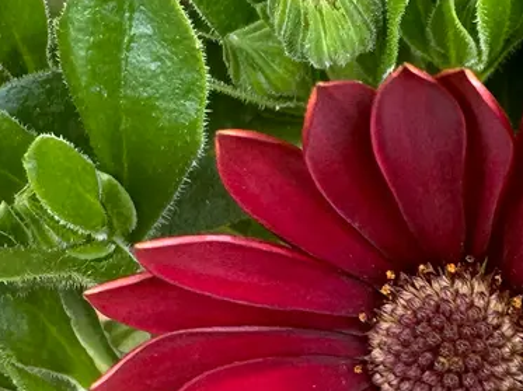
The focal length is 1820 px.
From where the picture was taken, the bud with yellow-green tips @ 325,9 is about 17 centimetres away.
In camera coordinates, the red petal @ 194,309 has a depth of 16 centimetres.
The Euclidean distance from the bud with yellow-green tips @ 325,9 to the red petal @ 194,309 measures 3 centimetres.
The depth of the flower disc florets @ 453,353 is 19 centimetres.
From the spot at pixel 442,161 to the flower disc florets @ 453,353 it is 3 centimetres.
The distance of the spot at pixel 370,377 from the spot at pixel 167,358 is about 3 centimetres.
